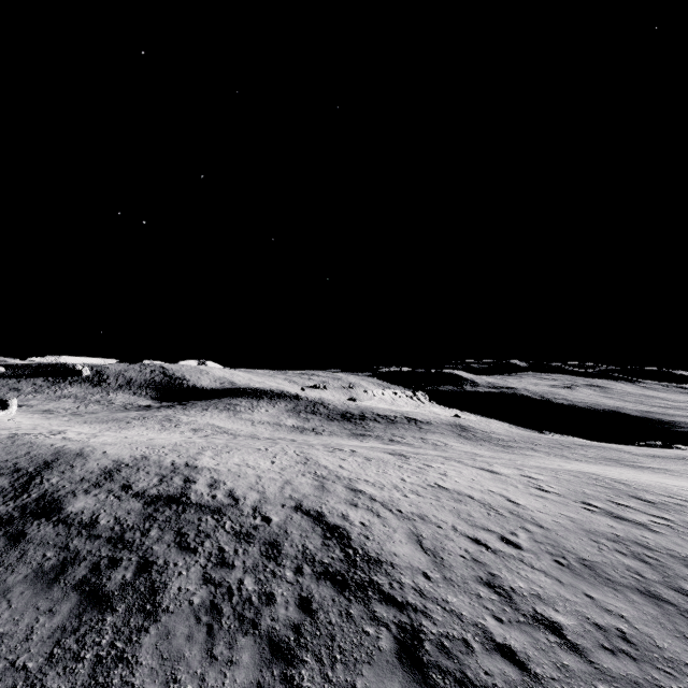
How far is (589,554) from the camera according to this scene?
33.9 ft

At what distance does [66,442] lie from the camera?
17953 millimetres

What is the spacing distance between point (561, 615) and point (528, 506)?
6.61m

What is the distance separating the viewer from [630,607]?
8078mm

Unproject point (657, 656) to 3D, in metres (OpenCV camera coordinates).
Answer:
(6.14, 6.12, 6.74)

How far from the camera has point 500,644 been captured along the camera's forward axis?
6.81m

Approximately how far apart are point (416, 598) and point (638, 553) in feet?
25.9

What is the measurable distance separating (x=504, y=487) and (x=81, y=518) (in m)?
16.6

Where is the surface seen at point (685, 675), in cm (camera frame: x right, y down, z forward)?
(630, 612, 635)

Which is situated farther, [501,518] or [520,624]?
[501,518]

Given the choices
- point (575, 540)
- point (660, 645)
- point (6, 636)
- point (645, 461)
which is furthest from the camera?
point (645, 461)

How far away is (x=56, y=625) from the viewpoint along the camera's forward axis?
6.73 metres

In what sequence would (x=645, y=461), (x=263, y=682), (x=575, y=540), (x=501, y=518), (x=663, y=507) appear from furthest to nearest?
(x=645, y=461) → (x=663, y=507) → (x=501, y=518) → (x=575, y=540) → (x=263, y=682)

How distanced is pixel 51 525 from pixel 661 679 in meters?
14.8

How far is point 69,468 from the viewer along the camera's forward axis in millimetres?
14242

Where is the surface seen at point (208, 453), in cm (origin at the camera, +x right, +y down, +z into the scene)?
(-746, 598, 1886)

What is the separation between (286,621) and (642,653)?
279 inches

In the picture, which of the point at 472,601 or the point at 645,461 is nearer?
the point at 472,601

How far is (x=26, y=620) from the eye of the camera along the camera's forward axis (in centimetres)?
680

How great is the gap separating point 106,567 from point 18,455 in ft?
36.2

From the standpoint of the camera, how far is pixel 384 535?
10.5 metres

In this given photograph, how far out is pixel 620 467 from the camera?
37625 mm

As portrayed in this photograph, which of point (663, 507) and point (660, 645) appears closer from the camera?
point (660, 645)
